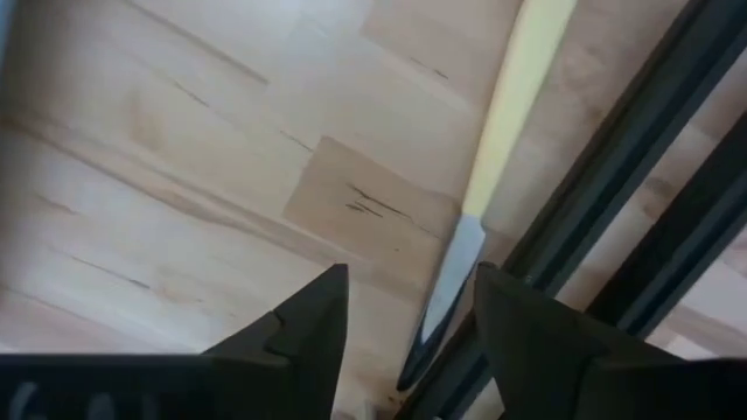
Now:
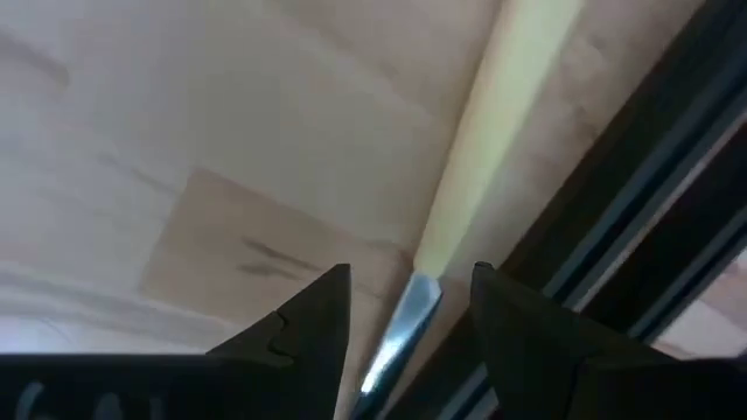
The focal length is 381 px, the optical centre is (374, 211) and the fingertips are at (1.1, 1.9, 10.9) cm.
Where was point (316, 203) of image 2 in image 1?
[395, 163]
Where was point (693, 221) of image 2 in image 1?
[694, 190]
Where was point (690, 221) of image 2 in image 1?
[692, 190]
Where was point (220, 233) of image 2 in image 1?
[334, 180]
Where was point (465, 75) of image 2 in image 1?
[492, 77]
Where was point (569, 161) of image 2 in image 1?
[582, 137]
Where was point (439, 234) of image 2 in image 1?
[476, 190]
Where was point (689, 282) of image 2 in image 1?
[696, 250]
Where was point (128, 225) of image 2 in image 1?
[283, 171]
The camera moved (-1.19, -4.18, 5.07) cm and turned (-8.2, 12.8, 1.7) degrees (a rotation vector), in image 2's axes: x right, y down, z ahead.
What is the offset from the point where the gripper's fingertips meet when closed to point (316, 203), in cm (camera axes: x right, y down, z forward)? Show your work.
Match in image 1: (395, 163)
Lens distortion: small
With the camera's turn undone = (395, 163) rotated by (8.2, -12.8, -1.7) degrees = (306, 106)
Shift in y = 106 - 203 = -97 px
Pixels from centre = 106 - 211 = -105 px
Depth = (focal length × move down - pixels from centre × move ahead) / shift = (381 × (-4.18) - (-105) × 5.07) / (-97) = (-1592.58 - (-532.35)) / (-97) = -1060.23 / (-97) = 10.9 cm
Right of the camera = (x - centre x) × depth / focal length = (316 - 374) × 10.9 / 381 = -1.7 cm
Down from the camera = (y - centre y) × depth / focal length = (203 - 211) × 10.9 / 381 = -0.2 cm
Offset = (right, down, depth) - fingertips = (-1.7, -0.2, 10.9) - (1.1, 1.9, 10.9) = (-2.8, -2.1, 0.0) cm
Between the fingers? no
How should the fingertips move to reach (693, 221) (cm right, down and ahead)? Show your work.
Match in image 1: (694, 190)
Lens distortion: small
With the camera's turn undone = (694, 190) rotated by (8.2, -12.8, -1.7) degrees = (573, 134)
Shift in x = 573 - 693 = -120 px
Pixels from centre = 573 - 374 = 199 px
Depth = (focal length × move right - pixels from centre × move ahead) / shift = (381 × (-1.19) - 199 × 5.07) / (-120) = (-453.39 - 1008.93) / (-120) = -1462.32 / (-120) = 12.2 cm
Right of the camera ≈ 10.4 cm
Down from the camera ≈ 0.3 cm
Offset = (right, down, depth) - fingertips = (10.4, 0.3, 12.2) - (1.1, 1.9, 10.9) = (9.3, -1.6, 1.3) cm
Between the fingers? no
